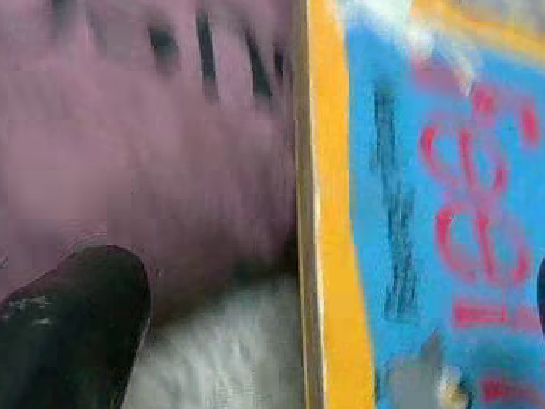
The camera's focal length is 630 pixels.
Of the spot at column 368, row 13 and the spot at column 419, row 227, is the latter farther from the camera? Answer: nope
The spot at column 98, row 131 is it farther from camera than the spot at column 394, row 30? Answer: nope
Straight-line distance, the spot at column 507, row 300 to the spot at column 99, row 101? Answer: 8.5 cm
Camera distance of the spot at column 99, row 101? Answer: 11.0 cm
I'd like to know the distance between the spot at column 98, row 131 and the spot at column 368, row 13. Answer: 8.0 cm
